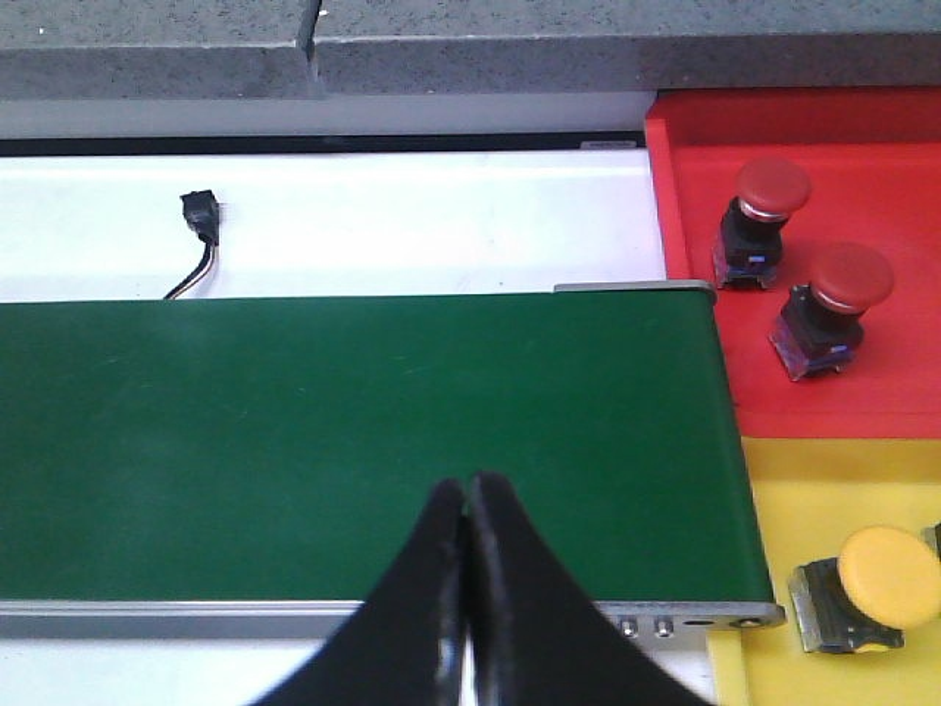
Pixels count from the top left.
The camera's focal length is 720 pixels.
gripper has to go left to reach the yellow tray seen at (821,489)? Write 1 for yes and 0 for no.

0

Figure out the distance from the fingertips to the yellow button seen at (890,572).

approx. 228 millimetres

how far till the fingertips are even with the yellow tray seen at (821,489)

approx. 219 millimetres

